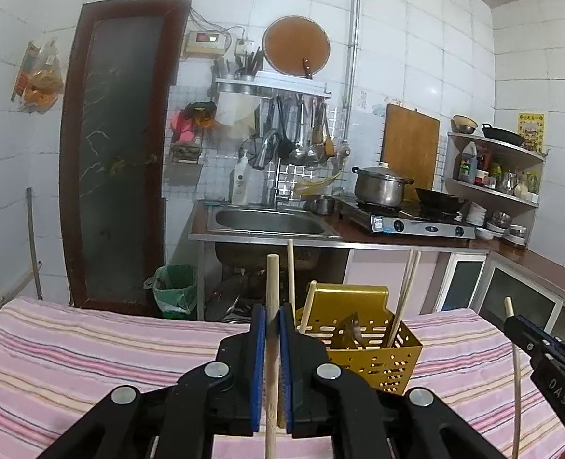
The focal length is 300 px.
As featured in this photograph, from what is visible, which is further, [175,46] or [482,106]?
[482,106]

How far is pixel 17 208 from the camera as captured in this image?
45.04 inches

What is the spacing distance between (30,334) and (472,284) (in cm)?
181.9

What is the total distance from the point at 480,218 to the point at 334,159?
1.139 m

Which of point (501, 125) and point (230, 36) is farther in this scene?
point (501, 125)

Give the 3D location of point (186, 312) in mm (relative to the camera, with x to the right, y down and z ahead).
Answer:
(-419, 361, 1229)

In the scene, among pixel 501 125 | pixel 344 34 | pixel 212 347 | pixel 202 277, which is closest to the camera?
pixel 212 347

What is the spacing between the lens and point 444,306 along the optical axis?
138.8 cm

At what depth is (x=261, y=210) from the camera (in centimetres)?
144.5

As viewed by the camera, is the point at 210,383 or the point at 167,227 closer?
the point at 210,383

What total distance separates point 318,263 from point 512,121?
1.885m

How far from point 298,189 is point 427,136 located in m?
0.944

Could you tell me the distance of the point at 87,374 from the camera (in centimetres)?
30.6

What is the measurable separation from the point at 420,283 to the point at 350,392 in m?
1.484

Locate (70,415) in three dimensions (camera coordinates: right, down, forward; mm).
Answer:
(-249, 218, 233)

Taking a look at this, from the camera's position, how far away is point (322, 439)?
0.287 meters

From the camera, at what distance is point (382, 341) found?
0.365 metres

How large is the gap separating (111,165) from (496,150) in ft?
7.810

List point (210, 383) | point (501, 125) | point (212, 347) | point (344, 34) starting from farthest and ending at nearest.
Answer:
point (501, 125), point (344, 34), point (212, 347), point (210, 383)

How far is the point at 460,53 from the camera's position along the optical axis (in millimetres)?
1604

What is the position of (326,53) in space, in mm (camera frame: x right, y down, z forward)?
(250, -968, 1424)

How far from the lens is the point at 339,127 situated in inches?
60.91

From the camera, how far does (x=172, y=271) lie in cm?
145.1
